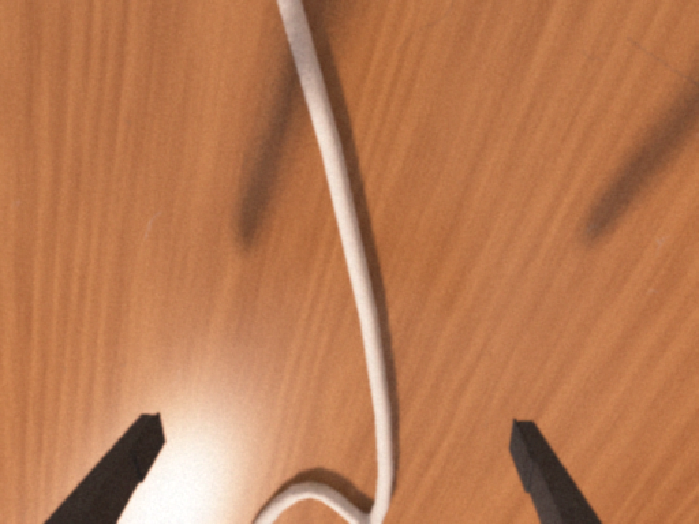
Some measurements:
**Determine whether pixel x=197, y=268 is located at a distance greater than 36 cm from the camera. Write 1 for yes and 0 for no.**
0

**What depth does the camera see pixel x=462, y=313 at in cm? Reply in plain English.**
The range from the camera to pixel x=462, y=313 is 15.5 cm.

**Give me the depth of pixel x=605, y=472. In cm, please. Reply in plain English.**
In this image, the depth of pixel x=605, y=472 is roughly 18.1 cm.

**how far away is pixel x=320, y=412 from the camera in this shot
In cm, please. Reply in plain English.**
Pixel x=320, y=412 appears at a camera distance of 17.4 cm.

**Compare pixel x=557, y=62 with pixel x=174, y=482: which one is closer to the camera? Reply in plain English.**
The nearer to the camera, of pixel x=557, y=62 and pixel x=174, y=482, is pixel x=557, y=62.

